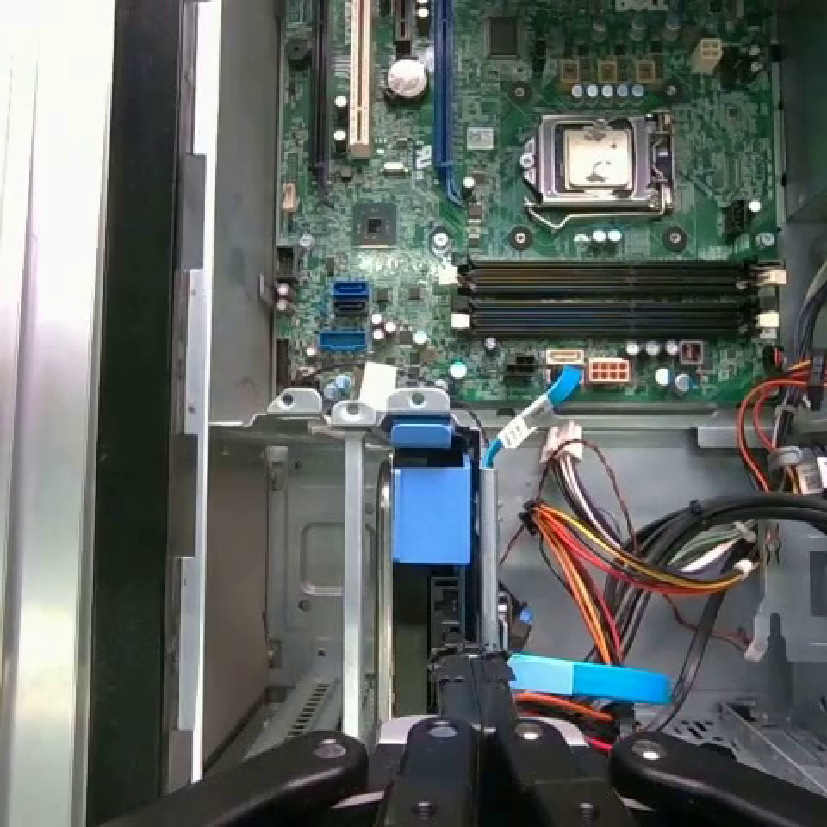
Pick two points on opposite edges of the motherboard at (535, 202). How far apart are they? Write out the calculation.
Actual size ≈ 24.7 cm
Edges: (279, 202), (777, 202)
Apparent size = 777 - 279 = 498 px
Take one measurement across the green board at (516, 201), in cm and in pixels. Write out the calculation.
Actual size ≈ 24.4 cm
Edges: (285, 201), (776, 201)
Apparent size = 776 - 285 = 491 px
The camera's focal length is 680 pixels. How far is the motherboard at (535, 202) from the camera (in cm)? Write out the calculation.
Depth = focal length × actual size / apparent size = 680 × 24.7 / 498 = 33.7 cm
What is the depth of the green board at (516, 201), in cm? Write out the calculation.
Depth = focal length × actual size / apparent size = 680 × 24.4 / 491 = 33.8 cm
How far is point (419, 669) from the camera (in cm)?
19.0
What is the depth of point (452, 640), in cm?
19.0
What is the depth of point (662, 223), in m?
0.334
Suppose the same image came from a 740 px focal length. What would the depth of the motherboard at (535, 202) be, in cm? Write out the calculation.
Depth = focal length × actual size / apparent size = 740 × 24.7 / 498 = 36.7 cm
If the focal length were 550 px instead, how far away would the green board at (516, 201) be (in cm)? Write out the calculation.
Depth = focal length × actual size / apparent size = 550 × 24.4 / 491 = 27.3 cm
